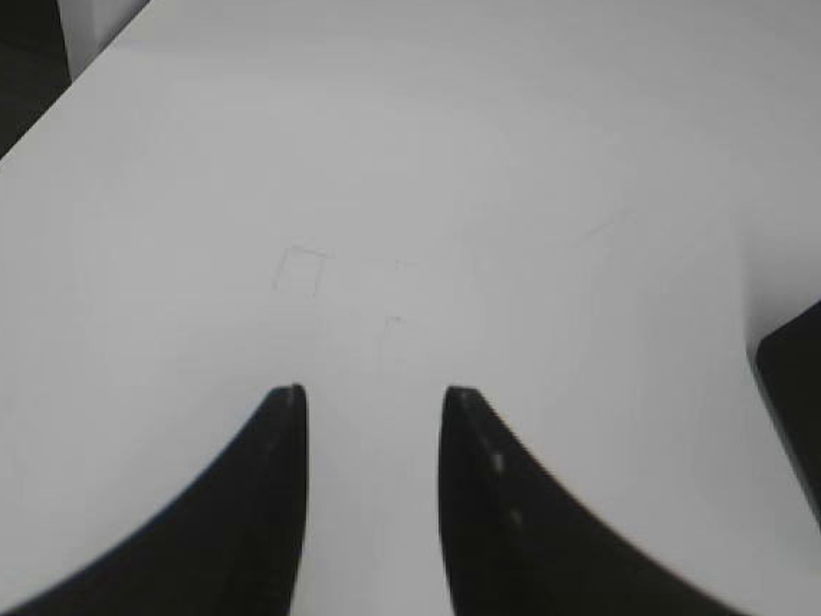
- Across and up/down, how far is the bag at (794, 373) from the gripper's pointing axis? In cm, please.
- It's 22.1 cm to the right and 11.8 cm down in the gripper's frame.
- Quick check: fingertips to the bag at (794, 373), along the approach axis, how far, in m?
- It's 0.226 m.
